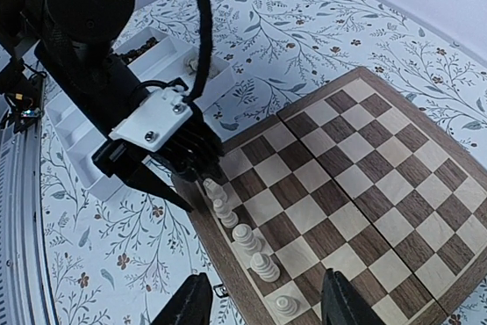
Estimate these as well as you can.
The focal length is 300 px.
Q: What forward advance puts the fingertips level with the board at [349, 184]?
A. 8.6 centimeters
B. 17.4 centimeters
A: B. 17.4 centimeters
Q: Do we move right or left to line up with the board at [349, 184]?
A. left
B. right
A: B. right
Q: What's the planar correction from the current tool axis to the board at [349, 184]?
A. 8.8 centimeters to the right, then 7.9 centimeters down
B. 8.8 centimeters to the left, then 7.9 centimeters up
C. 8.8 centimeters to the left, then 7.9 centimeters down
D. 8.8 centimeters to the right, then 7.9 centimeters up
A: A. 8.8 centimeters to the right, then 7.9 centimeters down
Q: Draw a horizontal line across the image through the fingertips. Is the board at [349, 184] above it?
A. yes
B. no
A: A. yes
